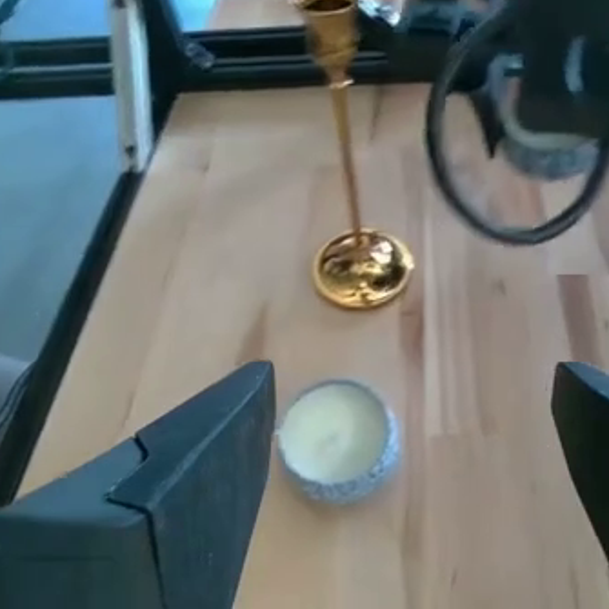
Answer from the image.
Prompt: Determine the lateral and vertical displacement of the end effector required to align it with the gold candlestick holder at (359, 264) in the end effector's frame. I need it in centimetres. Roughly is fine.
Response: The alignment correction needed for the gold candlestick holder at (359, 264) in the gripper frame is 2 centimetres to the left and 7 centimetres down.

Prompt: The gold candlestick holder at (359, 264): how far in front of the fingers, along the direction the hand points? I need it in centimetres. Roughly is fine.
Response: The gold candlestick holder at (359, 264) is 27 centimetres ahead.

